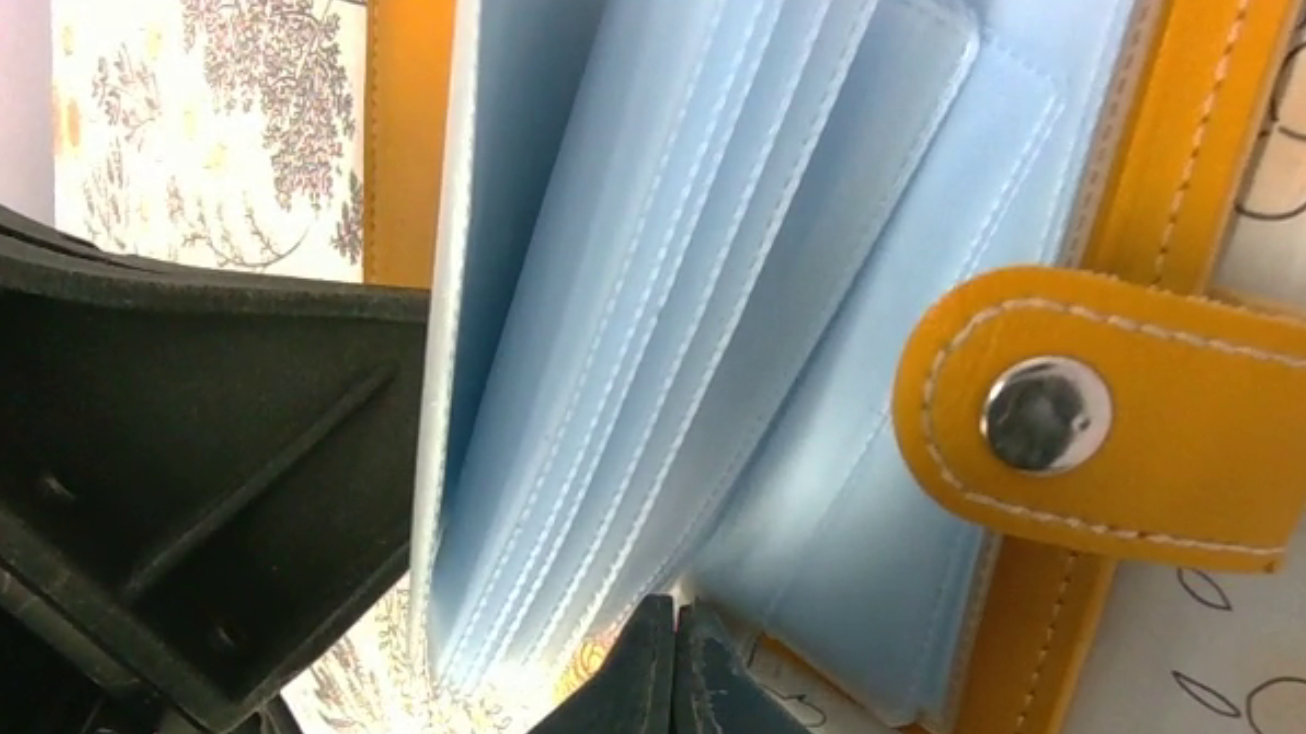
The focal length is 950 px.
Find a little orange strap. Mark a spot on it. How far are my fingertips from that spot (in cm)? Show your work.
Where the fingertips would meet: pixel (679, 622), depth ≈ 14.9 cm
Little orange strap: pixel (1232, 380), depth ≈ 7.3 cm
Forward = object depth - fingertip depth = 7.3 - 14.9 = -7.6 cm
Right of the fingertips ≈ 4.3 cm
Down from the fingertips ≈ -2.8 cm
Distance = sqrt(forward^2 + right^2 + down^2) = sqrt((-7.6)^2 + 4.3^2 + (-2.8)^2) = 9.2 cm
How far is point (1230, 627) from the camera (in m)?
0.095
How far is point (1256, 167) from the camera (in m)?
0.089
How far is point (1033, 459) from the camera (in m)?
0.077
